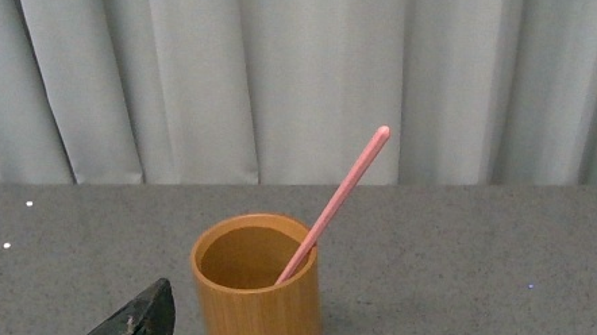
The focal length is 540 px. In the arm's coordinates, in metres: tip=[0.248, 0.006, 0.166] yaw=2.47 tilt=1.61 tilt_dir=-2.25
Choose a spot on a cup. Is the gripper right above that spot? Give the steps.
Cup: at (262, 324)
Where the gripper would land: below the image
Error right in the image ≈ -0.059 m
Error up in the image ≈ 0.168 m
Image right, in the arm's axes = (cos(yaw), sin(yaw)) = (cos(2.47), sin(2.47)) = (-0.783, 0.622)
Image up, in the arm's axes = (-sin(yaw), cos(yaw)) = (-0.622, -0.783)
Move = error right × image right + error up × image up = -0.059 × (-0.783, 0.622) + 0.168 × (-0.622, -0.783) = (-0.058, -0.168) m
Target = tip + move = (0.248, 0.006) + (-0.058, -0.168) = (0.190, -0.162) m
Distance to move = √((-0.058)² + (-0.168)²) = 0.178 m
Lined up (within 0.02 m)? 0.178 ≥ 0.02, so no
